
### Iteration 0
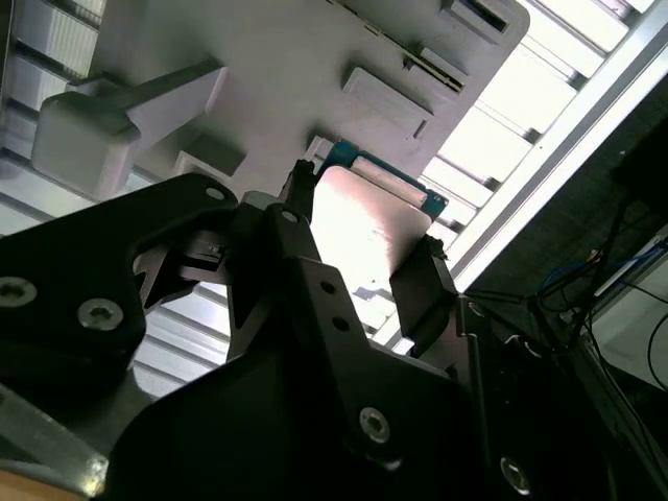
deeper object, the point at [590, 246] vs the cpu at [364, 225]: the point at [590, 246]
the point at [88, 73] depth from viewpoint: 26.2 cm
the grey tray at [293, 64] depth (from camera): 25.1 cm

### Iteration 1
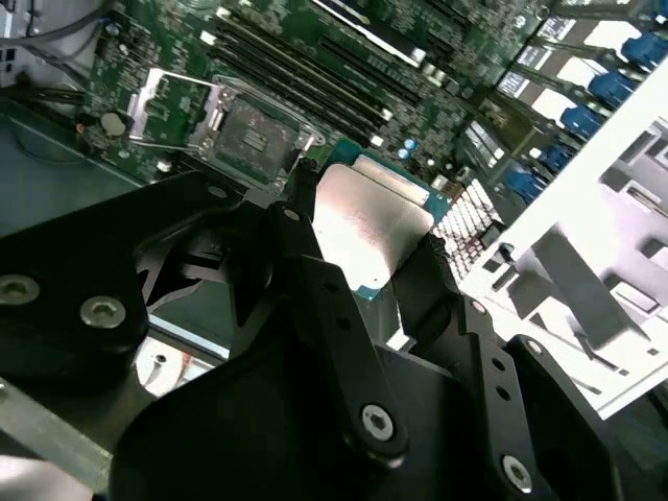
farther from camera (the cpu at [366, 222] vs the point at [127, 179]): the point at [127, 179]

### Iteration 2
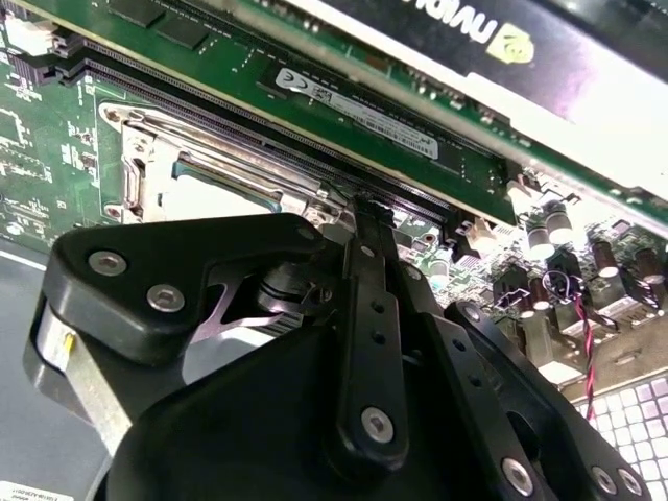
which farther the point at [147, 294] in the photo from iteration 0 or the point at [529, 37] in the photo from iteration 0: the point at [529, 37] in the photo from iteration 0
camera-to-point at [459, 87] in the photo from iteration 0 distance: 22.9 cm
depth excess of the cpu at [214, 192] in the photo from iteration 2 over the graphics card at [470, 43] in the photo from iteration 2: 11.2 cm
